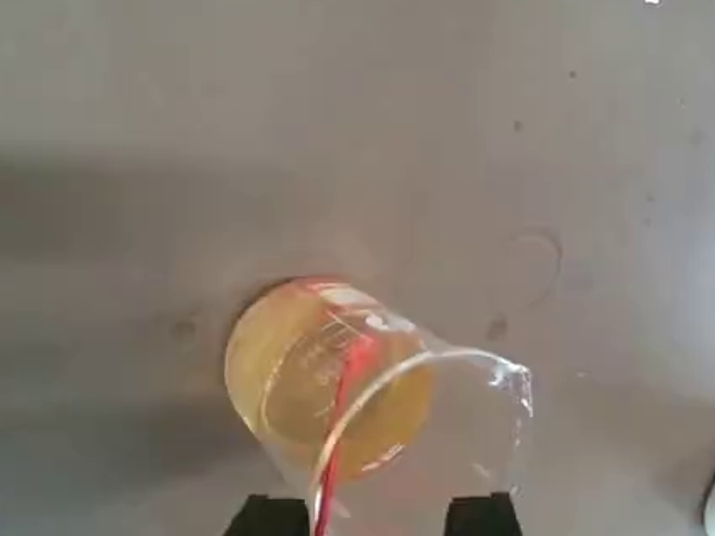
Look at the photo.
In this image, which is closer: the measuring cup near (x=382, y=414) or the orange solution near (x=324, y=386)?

orange solution

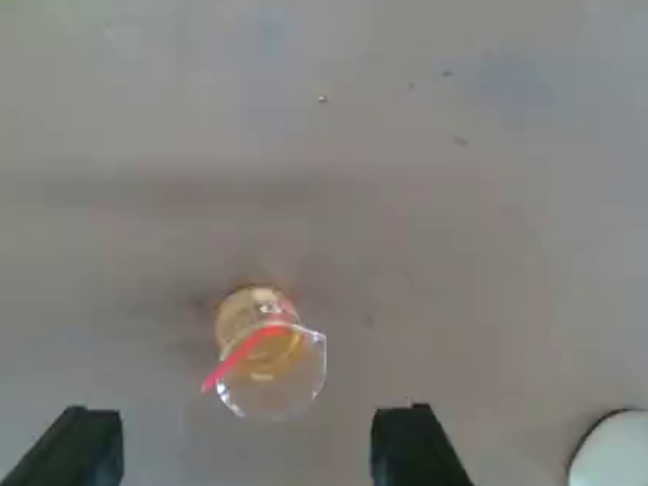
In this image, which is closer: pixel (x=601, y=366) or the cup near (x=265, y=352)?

cup near (x=265, y=352)

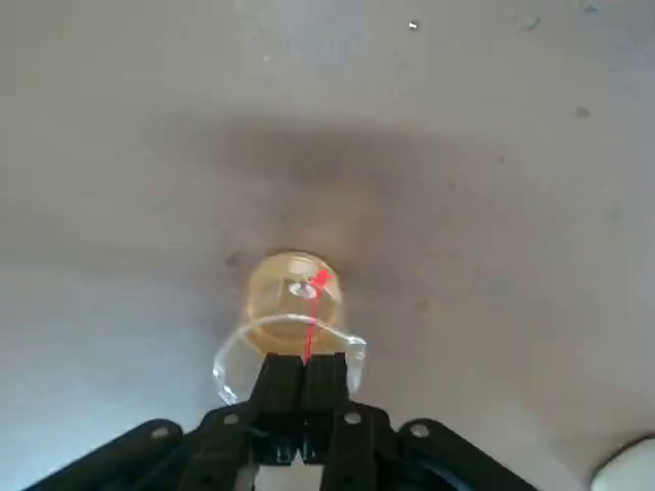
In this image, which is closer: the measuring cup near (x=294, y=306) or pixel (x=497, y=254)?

measuring cup near (x=294, y=306)

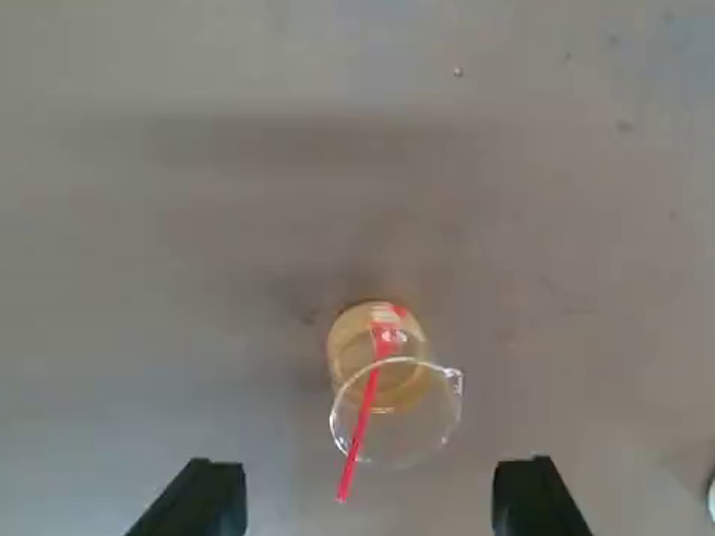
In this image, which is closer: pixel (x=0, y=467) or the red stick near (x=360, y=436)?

red stick near (x=360, y=436)

